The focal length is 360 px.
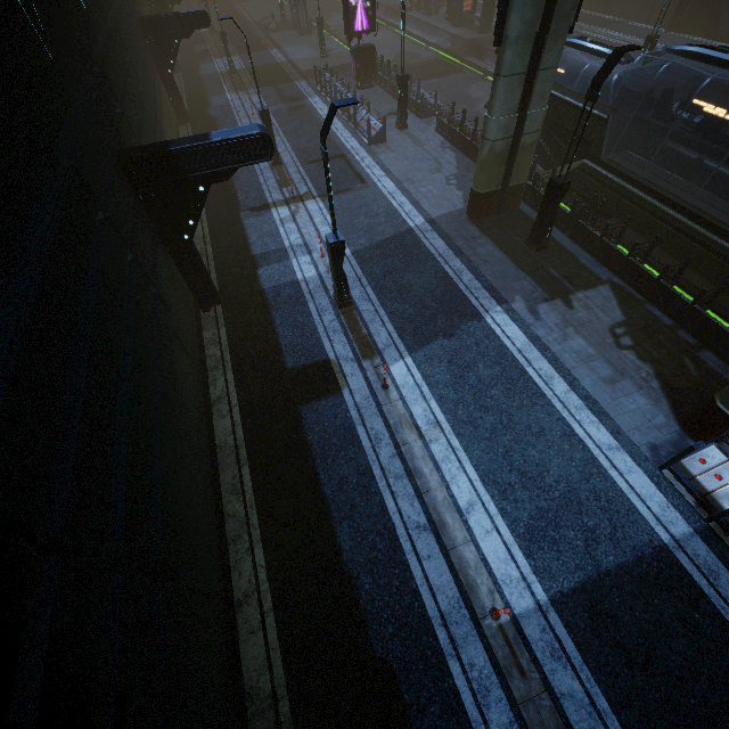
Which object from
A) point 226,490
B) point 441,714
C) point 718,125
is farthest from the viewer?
point 718,125

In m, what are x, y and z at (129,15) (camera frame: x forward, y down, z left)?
(17.16, -16.43, 11.07)

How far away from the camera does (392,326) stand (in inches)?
453

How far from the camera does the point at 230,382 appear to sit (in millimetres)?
10523

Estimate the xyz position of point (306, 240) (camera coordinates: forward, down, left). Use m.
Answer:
(14.55, -4.93, 2.30)

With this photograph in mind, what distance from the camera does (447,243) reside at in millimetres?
13992

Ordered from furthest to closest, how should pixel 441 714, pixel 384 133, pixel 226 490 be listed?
pixel 384 133, pixel 226 490, pixel 441 714

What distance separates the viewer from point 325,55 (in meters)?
30.0

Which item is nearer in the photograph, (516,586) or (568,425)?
(516,586)

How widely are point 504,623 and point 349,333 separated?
8.03 meters

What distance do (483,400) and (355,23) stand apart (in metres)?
25.8

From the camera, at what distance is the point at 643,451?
8.63 m

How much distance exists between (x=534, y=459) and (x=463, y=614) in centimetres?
373

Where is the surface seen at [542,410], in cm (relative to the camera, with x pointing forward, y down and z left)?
(943, 119, -461)

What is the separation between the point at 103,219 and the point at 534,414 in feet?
34.4

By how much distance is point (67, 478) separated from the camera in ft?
12.3

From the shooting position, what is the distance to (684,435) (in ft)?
28.9

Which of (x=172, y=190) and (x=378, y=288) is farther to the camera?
(x=378, y=288)

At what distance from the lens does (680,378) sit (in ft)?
32.1

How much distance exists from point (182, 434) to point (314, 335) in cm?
497

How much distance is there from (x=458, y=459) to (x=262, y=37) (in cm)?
4588

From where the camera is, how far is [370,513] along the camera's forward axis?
8.12m

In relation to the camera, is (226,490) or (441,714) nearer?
(441,714)
